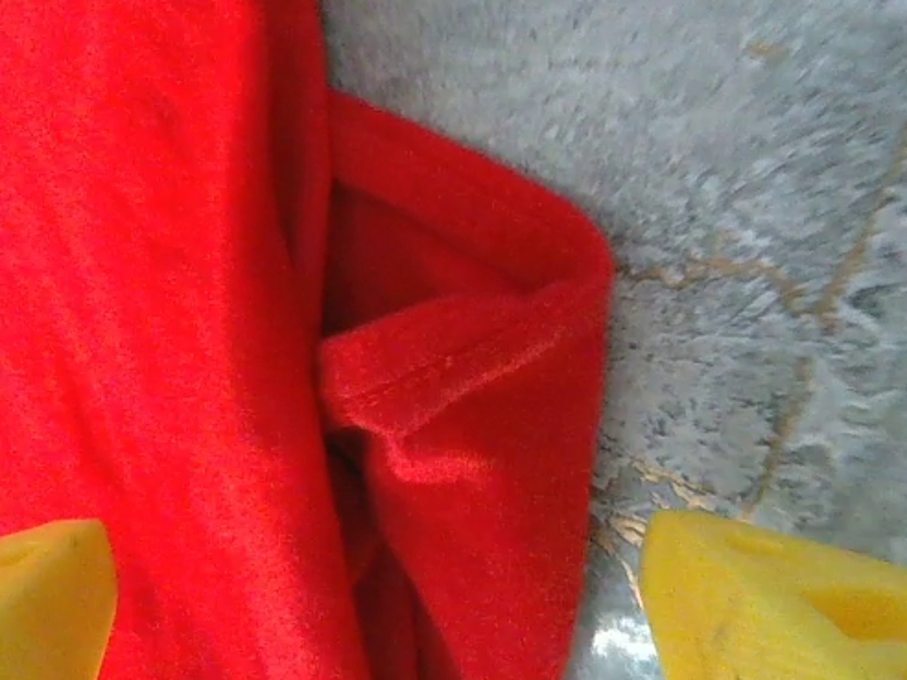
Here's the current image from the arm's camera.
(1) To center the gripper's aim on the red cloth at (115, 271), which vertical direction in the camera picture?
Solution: up
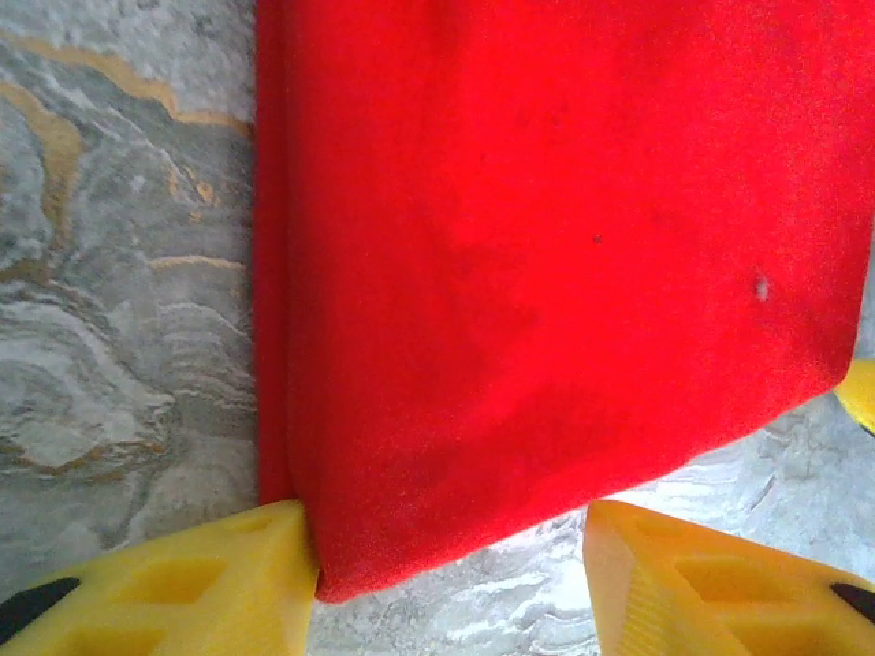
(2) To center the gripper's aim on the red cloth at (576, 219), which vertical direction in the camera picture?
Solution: up
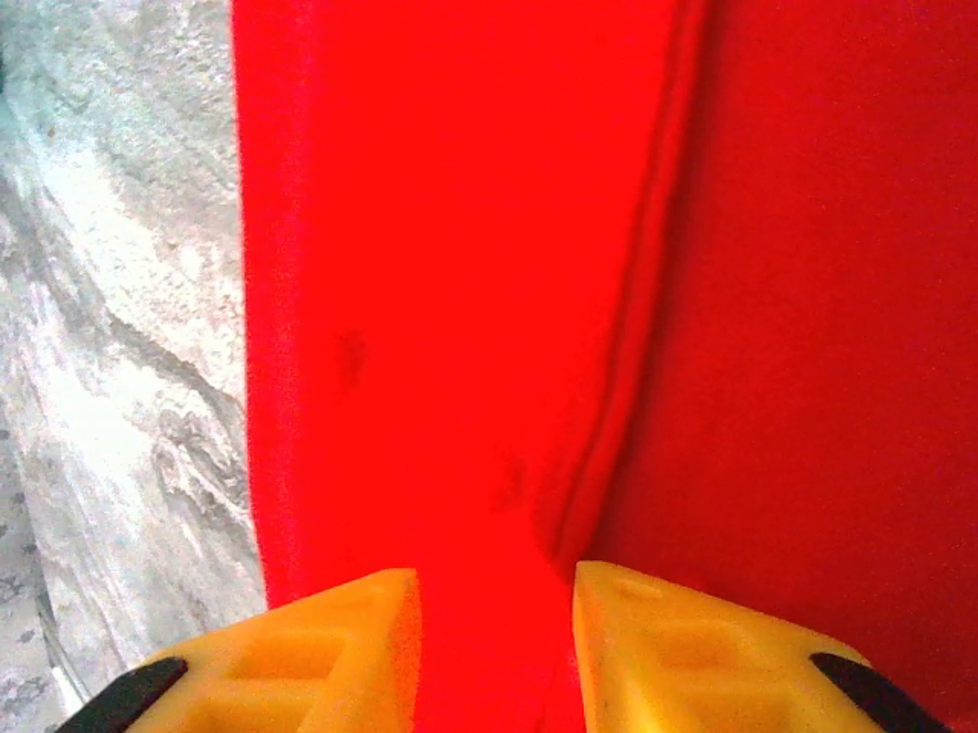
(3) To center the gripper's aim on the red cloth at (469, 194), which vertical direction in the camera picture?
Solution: up
